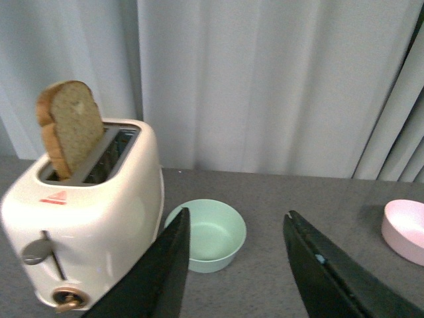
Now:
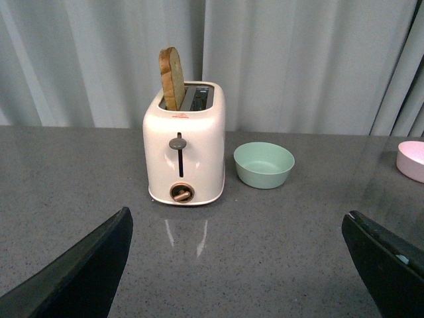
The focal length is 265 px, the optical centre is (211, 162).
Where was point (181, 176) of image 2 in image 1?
[65, 279]
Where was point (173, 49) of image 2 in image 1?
[66, 87]
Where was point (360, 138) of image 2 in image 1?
[341, 184]
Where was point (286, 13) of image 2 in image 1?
[248, 31]
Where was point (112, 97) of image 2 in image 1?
[31, 124]
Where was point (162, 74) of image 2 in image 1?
[42, 126]
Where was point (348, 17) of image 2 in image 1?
[328, 40]
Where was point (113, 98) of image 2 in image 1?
[33, 125]
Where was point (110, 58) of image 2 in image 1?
[23, 77]
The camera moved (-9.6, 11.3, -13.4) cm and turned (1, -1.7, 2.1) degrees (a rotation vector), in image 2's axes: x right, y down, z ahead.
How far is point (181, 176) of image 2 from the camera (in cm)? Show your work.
Same point in image 1: (65, 279)
Lens distortion: small
Without the rotation = (65, 279) rotated by (-1, 1.7, -2.1) degrees = (78, 288)
Parallax in y = 288 − 176 = 112 px
Pixels from centre = 288 − 162 = 126 px
Depth = (focal length × move down − pixels from centre × move ahead) / parallax = (265 × 11.3 − 126 × (-13.4)) / 112 = (2994.5 − (-1688.4)) / 112 = 4682.9 / 112 = 41.8 cm
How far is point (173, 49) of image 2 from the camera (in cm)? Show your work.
Same point in image 1: (66, 87)
Lens distortion: small
Without the rotation = (66, 87) rotated by (-1, 1.7, -2.1) degrees = (74, 98)
Parallax in x = 74 − 173 = -99 px
Pixels from centre = 74 − 211 = -137 px
Depth = (focal length × move right − pixels from centre × move ahead) / parallax = (265 × (-9.6) − (-137) × (-13.4)) / (-99) = (-2544 − 1835.8) / (-99) = -4379.8 / (-99) = 44.2 cm
